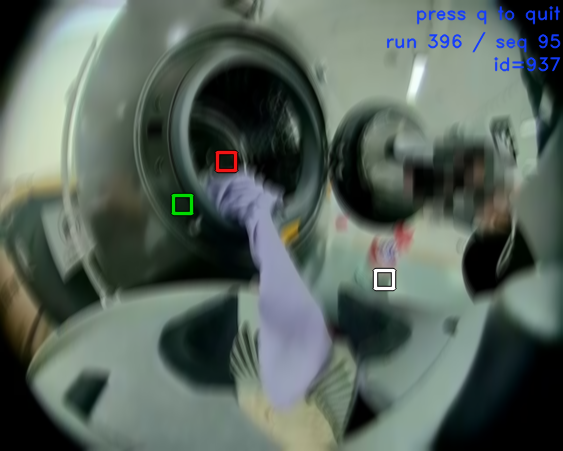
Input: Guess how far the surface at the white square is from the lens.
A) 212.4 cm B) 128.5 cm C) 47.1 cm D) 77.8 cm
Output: C)
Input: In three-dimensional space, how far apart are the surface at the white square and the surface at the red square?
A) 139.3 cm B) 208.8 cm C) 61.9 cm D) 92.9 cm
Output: D)
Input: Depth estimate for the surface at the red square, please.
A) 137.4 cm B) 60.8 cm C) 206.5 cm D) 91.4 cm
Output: B)
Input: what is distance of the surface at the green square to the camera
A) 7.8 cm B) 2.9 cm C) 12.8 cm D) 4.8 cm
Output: C)
